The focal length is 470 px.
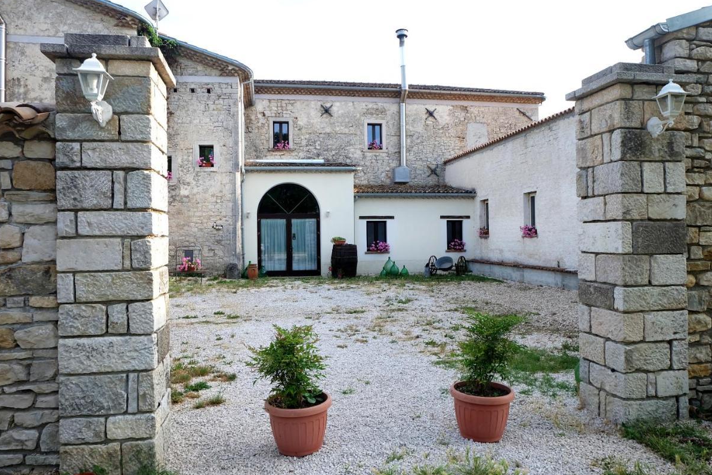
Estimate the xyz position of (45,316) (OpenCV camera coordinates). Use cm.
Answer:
(-201, 51, 306)

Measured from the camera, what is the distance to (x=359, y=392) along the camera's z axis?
458 cm

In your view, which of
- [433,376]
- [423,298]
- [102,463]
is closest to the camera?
[102,463]

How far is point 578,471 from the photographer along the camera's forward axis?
3055mm

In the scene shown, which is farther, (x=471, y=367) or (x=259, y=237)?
(x=259, y=237)

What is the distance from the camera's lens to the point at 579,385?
4.18 m

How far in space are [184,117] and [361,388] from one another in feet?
37.3

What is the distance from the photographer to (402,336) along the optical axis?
6.81 metres

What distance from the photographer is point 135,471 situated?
3.02m

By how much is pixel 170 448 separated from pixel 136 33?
12.5 meters

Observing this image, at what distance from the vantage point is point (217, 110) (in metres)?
13.8

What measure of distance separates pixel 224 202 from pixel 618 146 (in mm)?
11689

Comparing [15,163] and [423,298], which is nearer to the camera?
[15,163]

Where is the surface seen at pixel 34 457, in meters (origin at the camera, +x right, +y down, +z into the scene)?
(-2.10, 1.44, 3.10)

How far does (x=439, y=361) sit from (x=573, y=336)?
7.68 ft

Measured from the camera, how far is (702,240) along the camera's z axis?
3786 mm

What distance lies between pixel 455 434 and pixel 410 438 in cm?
35

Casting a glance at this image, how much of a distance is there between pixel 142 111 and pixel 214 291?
8.78 meters

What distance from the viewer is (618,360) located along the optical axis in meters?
3.60

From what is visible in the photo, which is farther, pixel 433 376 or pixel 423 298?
pixel 423 298

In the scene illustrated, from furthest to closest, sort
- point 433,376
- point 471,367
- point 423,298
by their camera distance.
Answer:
point 423,298 → point 433,376 → point 471,367

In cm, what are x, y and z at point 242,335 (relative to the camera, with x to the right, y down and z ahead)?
(-166, 143, 691)

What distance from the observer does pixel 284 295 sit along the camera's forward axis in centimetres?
1080
